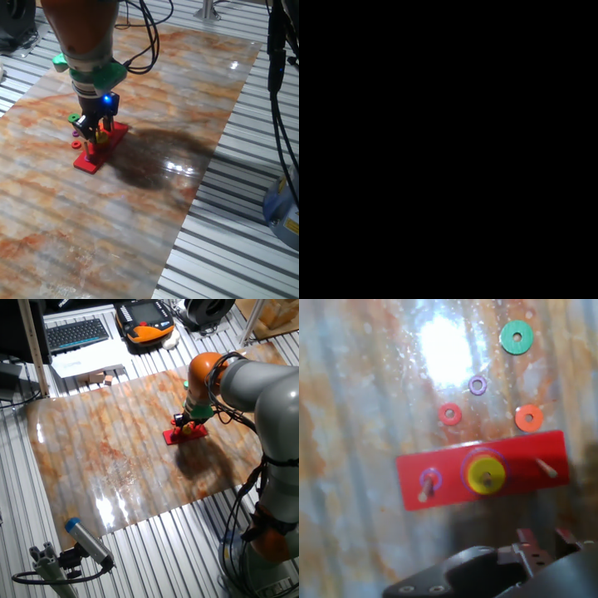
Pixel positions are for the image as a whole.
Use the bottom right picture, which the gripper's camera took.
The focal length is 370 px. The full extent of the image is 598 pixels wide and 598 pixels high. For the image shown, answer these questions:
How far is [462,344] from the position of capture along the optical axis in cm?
39.2

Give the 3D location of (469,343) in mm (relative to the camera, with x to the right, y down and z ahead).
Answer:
(22, -110, 392)

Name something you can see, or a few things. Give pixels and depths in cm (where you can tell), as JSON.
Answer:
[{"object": "small purple ring", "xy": [430, 478]}, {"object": "yellow Hanoi block", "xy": [486, 475], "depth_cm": 36.4}]

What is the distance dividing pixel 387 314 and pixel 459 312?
74 mm

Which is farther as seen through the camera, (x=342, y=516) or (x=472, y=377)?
(x=342, y=516)

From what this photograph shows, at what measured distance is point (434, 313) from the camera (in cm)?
39.1

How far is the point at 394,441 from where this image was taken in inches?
16.03

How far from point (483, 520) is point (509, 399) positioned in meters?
0.136

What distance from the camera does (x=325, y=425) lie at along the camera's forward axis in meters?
0.409

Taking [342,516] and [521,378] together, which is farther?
[342,516]

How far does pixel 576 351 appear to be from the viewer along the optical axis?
1.271 ft

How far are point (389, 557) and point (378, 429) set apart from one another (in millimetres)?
142

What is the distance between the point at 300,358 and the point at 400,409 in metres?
0.112

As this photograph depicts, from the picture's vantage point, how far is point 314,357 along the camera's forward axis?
1.317 feet

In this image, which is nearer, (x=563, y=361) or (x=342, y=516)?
(x=563, y=361)

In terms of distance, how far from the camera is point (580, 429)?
39.7 cm

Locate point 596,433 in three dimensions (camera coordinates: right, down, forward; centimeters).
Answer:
(16.1, -1.7, 39.6)

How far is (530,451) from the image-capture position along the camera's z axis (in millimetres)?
392
